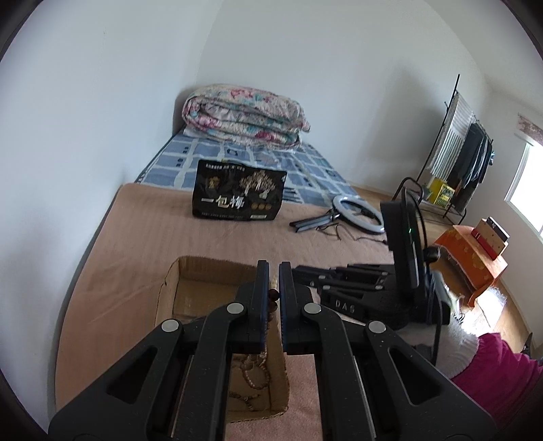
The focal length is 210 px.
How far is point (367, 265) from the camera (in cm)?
23.4
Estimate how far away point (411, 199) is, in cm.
13.1
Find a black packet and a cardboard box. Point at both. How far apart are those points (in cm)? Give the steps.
Black packet: pixel (229, 190), depth ≈ 51.1 cm
Cardboard box: pixel (197, 285), depth ≈ 35.4 cm
Difference in the image plane ≈ 19.3 cm
Depth difference = 51.1 - 35.4 = 15.7 cm
Distance = √(difference in the image plane² + depth difference²) = √(19.3² + 15.7²) = 24.9 cm
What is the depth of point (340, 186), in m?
1.064
